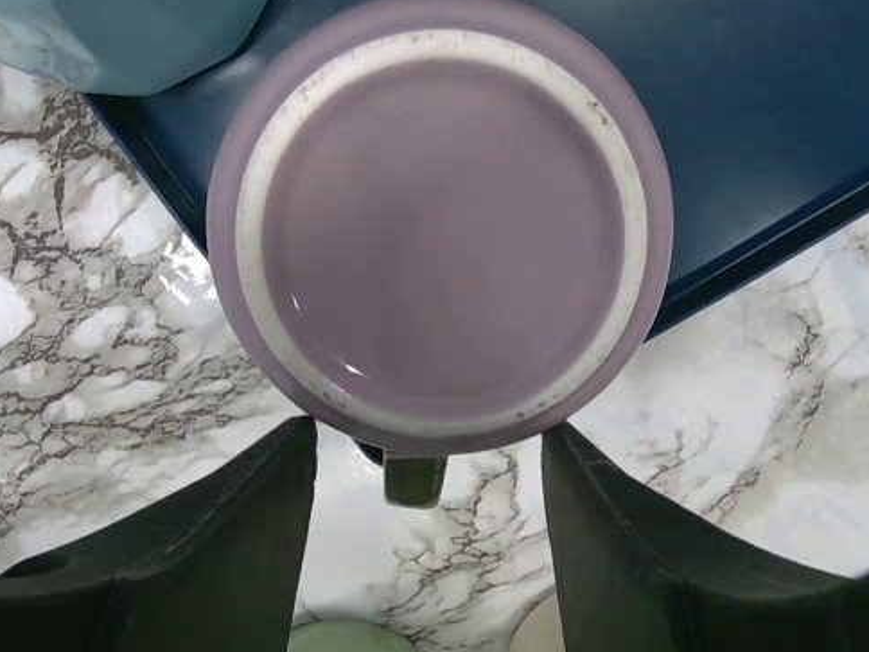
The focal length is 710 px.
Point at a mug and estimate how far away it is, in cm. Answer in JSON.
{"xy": [438, 214], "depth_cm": 11.7}
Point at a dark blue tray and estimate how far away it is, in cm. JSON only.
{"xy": [817, 52], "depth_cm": 19.0}
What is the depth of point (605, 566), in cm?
8.4
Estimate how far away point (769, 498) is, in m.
0.24
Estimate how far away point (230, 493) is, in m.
0.10
